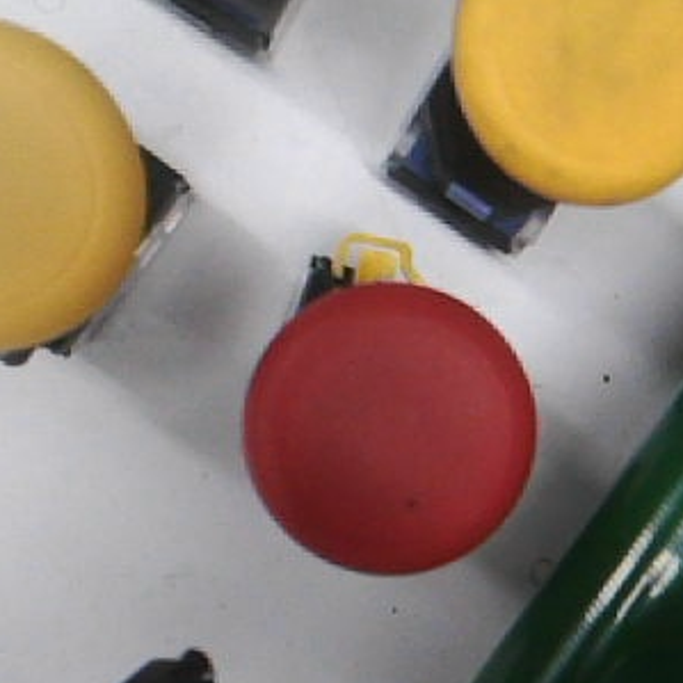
Q: Width across the red button, please. A rough figure will do.
A: Somewhere near 0.04 m.
